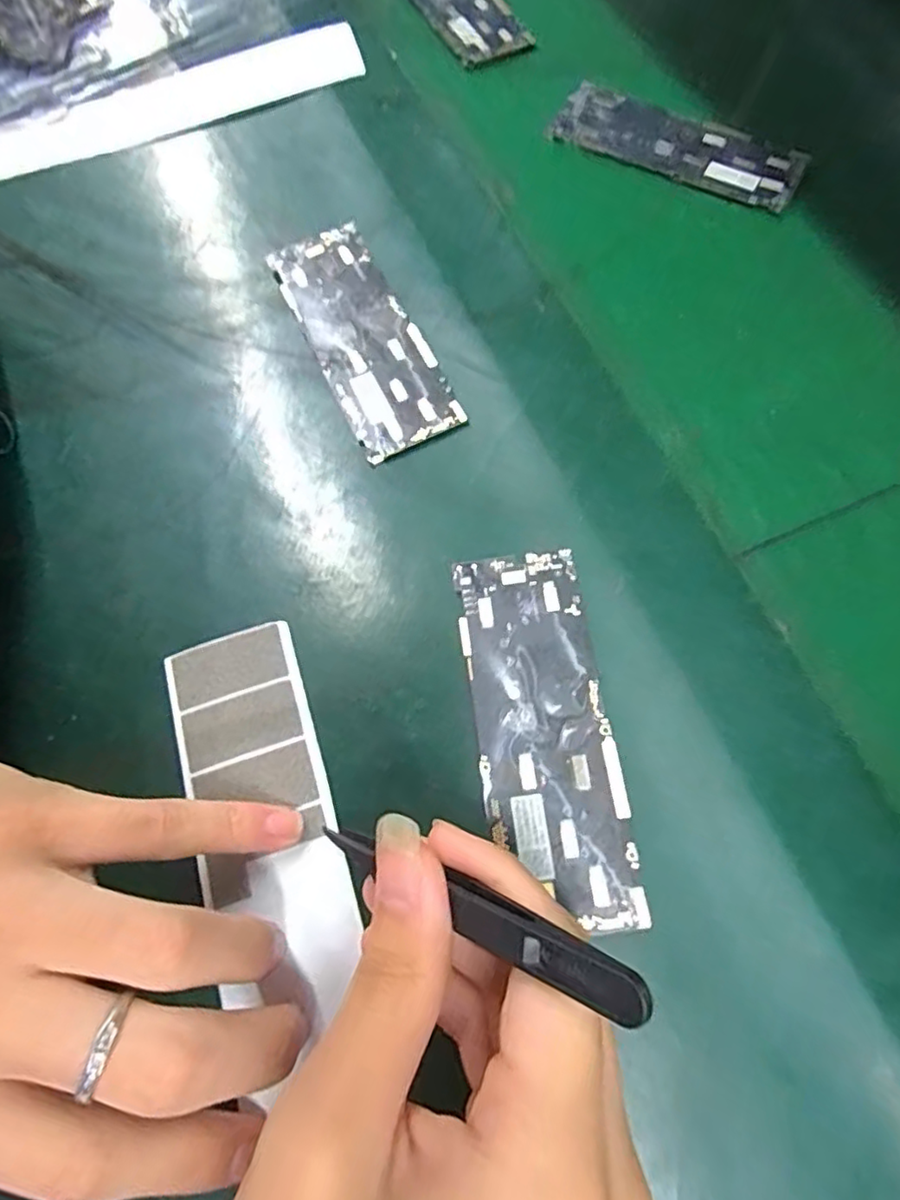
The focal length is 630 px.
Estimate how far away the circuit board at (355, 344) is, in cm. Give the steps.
Opposite edges: (313, 237), (419, 444)
Real span parallel to the image plane ≈ 10.1 cm
Apparent span = √((419 - 313)² + (444 - 237)²) = 233 px
Depth = focal length × real span / apparent span = 630 × 10.1 / 233 = 27.3 cm
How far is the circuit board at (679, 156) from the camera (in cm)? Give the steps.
Opposite edges: (559, 110), (797, 189)
Real span parallel to the image plane ≈ 12.8 cm
Apparent span = √((797 - 559)² + (189 - 110)²) = 251 px
Depth = focal length × real span / apparent span = 630 × 12.8 / 251 = 32.1 cm
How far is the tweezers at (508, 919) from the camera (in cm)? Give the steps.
Opposite edges: (327, 828), (651, 1013)
Real span parallel to the image plane ≈ 9.5 cm
Apparent span = √((651 - 327)² + (1013 - 828)²) = 373 px
Depth = focal length × real span / apparent span = 630 × 9.5 / 373 = 16.0 cm
